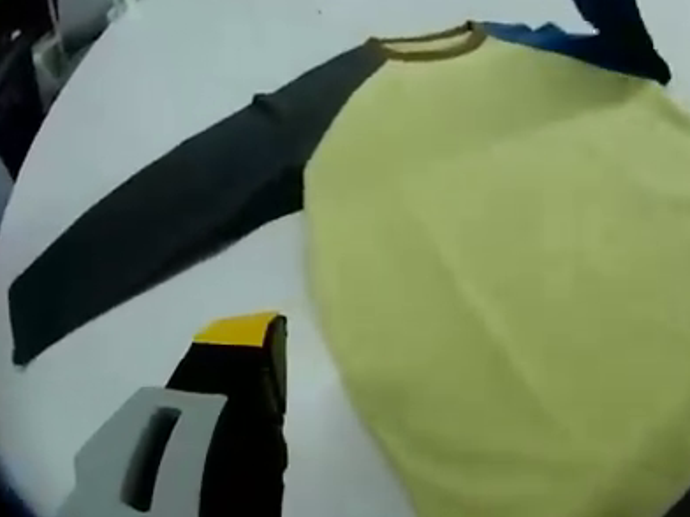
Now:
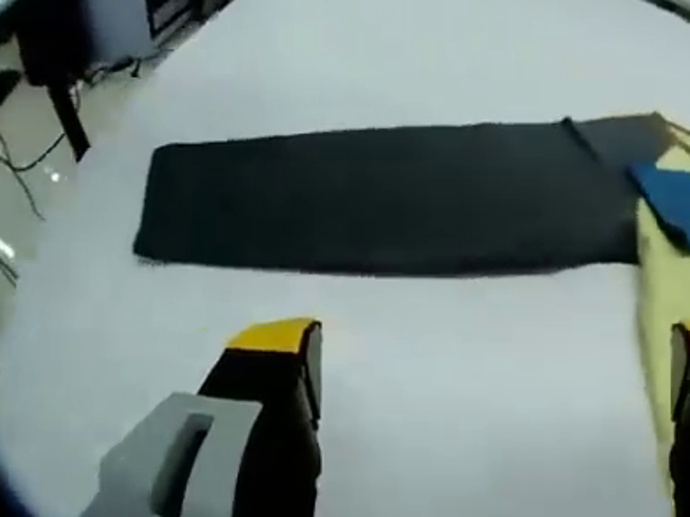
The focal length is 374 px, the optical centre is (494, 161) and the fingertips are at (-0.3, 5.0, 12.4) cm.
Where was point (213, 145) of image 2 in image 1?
[44, 253]
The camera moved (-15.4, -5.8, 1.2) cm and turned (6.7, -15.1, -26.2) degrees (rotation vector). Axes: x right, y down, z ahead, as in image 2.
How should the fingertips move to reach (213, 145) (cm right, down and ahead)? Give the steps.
Same point in image 1: (44, 253)
Lens distortion: too large to triangulate
Depth by eye ≈ 19.4 cm
Right of the camera ≈ -18.4 cm
Down from the camera ≈ -1.0 cm
Offset = (right, down, depth) - fingertips = (-18.4, -1.0, 19.4) - (-0.3, 5.0, 12.4) = (-18.1, -6.0, 7.0) cm
Would the fingertips close on that exact spot? no
